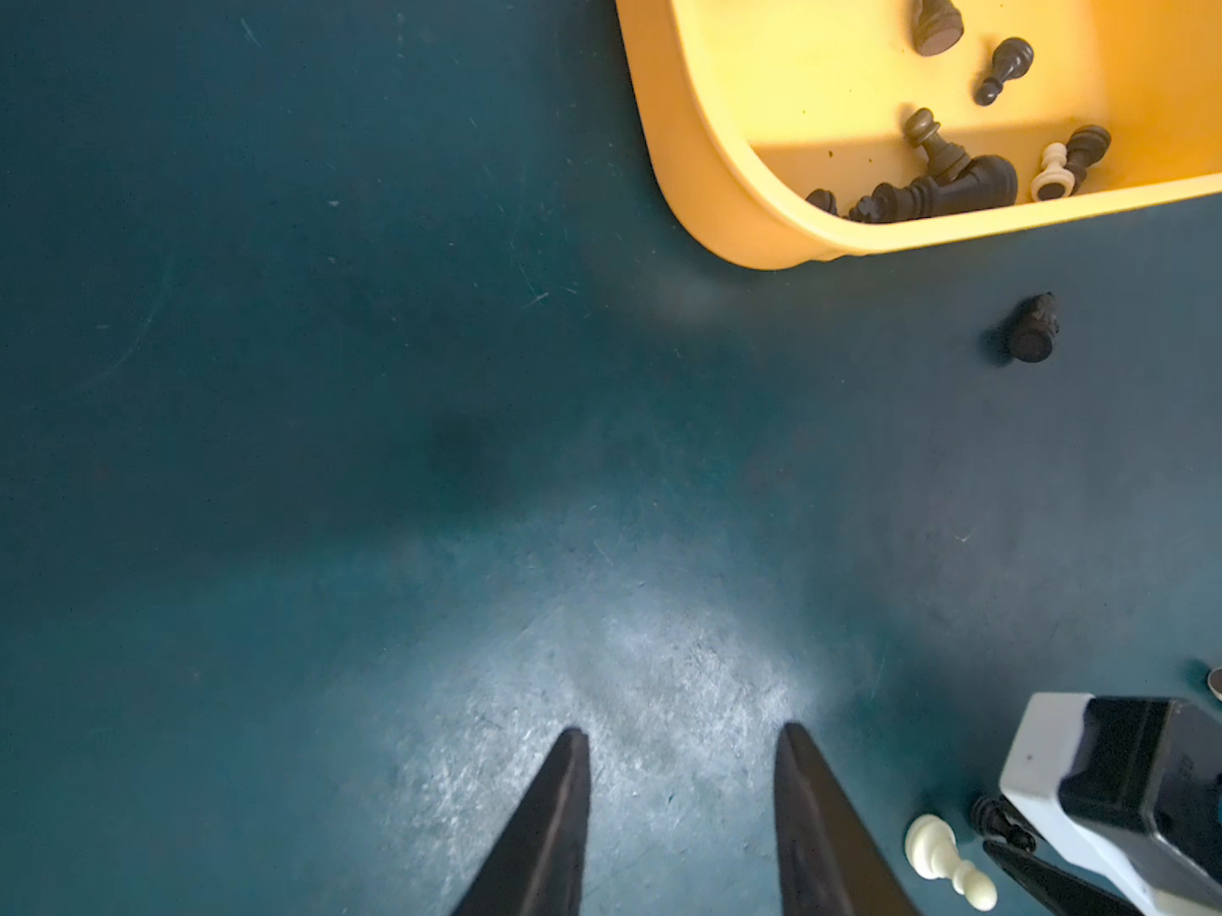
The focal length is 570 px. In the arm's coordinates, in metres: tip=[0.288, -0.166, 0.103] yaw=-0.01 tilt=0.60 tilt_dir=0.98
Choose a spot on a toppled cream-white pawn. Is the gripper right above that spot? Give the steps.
Toppled cream-white pawn: pixel (950, 860)
Where the gripper would land: (579, 628)
Error right in the picture: about 0.141 m
Error up in the picture: about -0.094 m
Picture right, in the arm's axes = (cos(yaw), sin(yaw)) = (cos(-0.01), sin(-0.01)) = (1.000, -0.010)
Picture up, in the arm's axes = (-sin(yaw), cos(yaw)) = (0.010, 1.000)
Move = error right * picture right + error up * picture up = 0.141 * (1.000, -0.010) + (-0.094) * (0.010, 1.000) = (0.140, -0.095) m
Goal = tip + move = (0.288, -0.166) + (0.140, -0.095) = (0.428, -0.261) m
Length of the move = sqrt(0.140^2 + (-0.095)^2) = 0.169 m
Lined up (within 0.02 m)? 0.169 >= 0.02, so no
